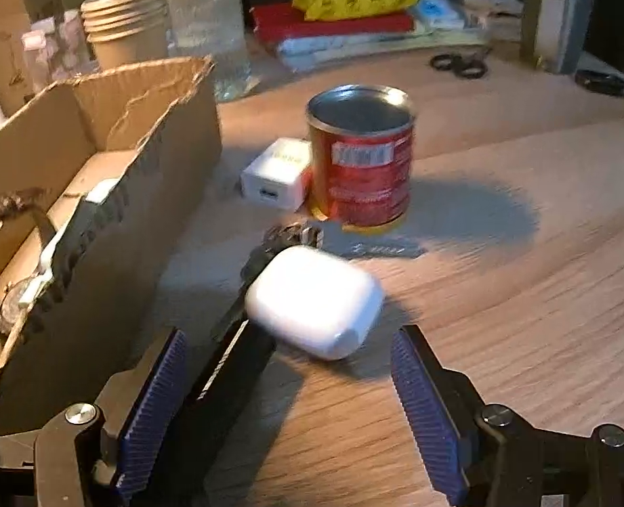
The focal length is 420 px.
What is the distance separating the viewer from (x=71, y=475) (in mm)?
54

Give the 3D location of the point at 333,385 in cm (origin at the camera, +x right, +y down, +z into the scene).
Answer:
(0.9, 5.3, 16.1)

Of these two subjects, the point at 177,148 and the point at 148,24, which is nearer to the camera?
the point at 177,148

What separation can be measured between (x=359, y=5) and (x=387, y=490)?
44.0cm

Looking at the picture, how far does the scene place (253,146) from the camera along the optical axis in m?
0.288

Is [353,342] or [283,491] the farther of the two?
[353,342]

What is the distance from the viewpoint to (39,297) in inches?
4.01

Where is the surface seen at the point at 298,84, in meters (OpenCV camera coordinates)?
(-0.011, -0.154, 0.362)

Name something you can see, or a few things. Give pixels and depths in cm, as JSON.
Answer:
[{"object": "small white charger", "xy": [278, 183], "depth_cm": 22.6}, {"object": "red tin can", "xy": [360, 156], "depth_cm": 18.6}, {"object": "wooden worktop", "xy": [566, 288], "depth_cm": 18.5}, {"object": "white earbud case", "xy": [313, 302], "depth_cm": 16.4}]

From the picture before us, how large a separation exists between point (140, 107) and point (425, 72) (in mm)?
271

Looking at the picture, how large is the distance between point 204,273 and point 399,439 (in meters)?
0.122

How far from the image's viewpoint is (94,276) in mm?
132

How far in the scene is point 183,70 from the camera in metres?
0.240

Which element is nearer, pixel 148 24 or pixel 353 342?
pixel 353 342

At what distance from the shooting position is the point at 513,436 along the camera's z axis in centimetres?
7.1

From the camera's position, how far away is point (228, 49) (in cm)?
31.7

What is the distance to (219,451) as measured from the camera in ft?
0.463

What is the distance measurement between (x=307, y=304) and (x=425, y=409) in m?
0.082
